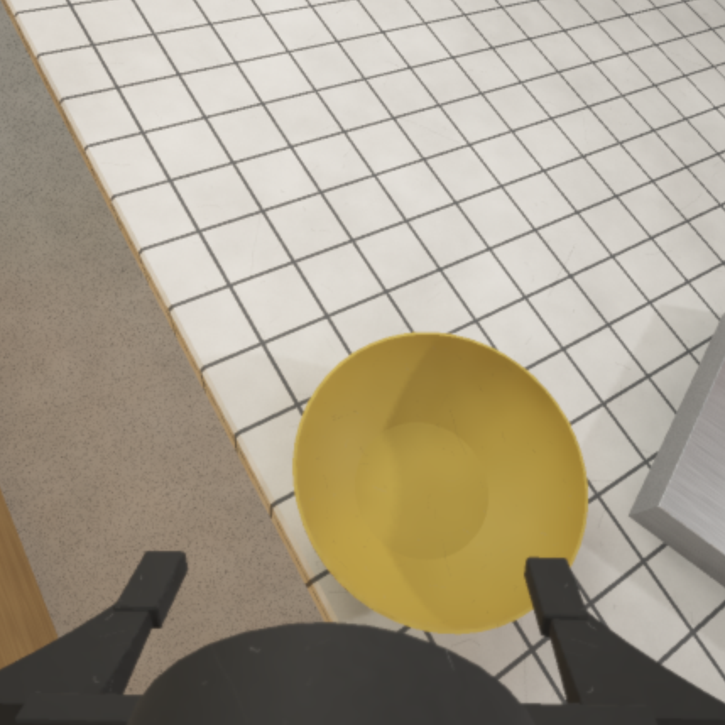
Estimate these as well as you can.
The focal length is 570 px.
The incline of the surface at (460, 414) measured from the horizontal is 37°.
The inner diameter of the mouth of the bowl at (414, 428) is 11.7 centimetres.
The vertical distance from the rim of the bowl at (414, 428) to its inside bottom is 3.5 centimetres.
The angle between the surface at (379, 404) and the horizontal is 39°.
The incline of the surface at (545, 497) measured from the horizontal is 50°.
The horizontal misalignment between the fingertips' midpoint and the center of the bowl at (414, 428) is 6.1 centimetres.
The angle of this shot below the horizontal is 62°.
